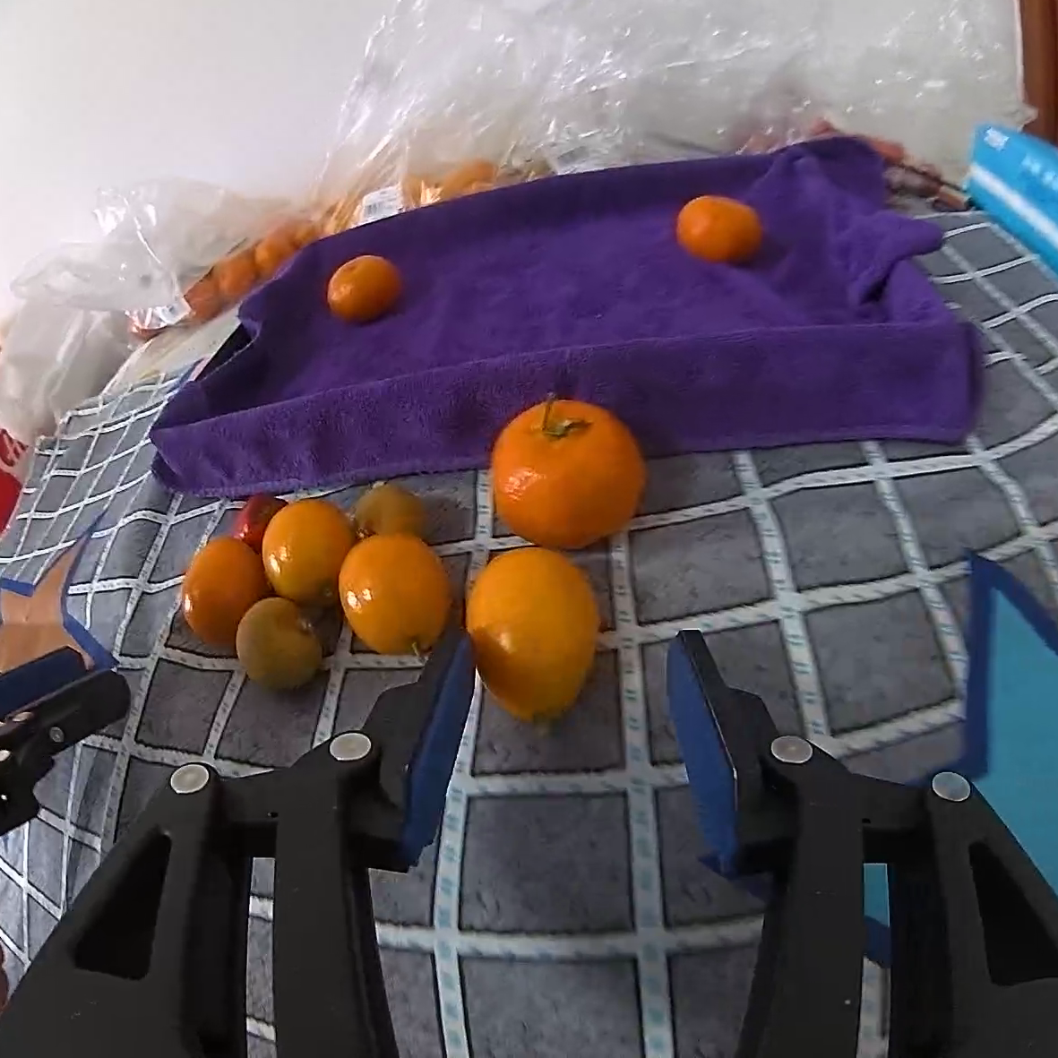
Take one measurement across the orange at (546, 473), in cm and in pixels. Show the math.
True size ≈ 4.1 cm
Edge pixels: (491, 473), (644, 473)
Apparent size = 644 - 491 = 153 px
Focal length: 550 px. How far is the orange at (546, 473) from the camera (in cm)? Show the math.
Depth = focal length × true size / apparent size = 550 × 4.1 / 153 = 14.7 cm
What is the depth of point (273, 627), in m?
0.137
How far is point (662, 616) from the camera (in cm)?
13.8
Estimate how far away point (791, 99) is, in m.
0.263
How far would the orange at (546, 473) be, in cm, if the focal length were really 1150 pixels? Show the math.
Depth = focal length × true size / apparent size = 1150 × 4.1 / 153 = 30.8 cm
